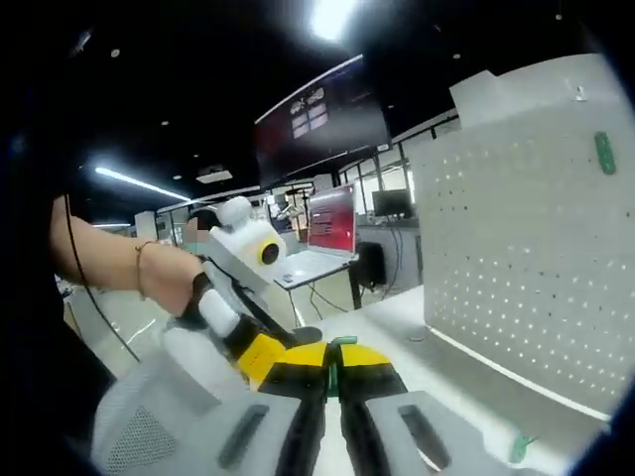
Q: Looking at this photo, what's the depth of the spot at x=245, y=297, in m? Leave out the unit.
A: 0.190
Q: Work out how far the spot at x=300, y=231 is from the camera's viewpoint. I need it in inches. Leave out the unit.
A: 190.5
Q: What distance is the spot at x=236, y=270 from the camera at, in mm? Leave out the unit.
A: 181
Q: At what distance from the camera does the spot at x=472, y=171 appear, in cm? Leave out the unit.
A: 23.6
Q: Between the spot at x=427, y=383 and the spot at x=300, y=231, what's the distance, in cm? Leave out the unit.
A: 469.0
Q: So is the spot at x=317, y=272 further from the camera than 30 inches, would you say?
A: No.
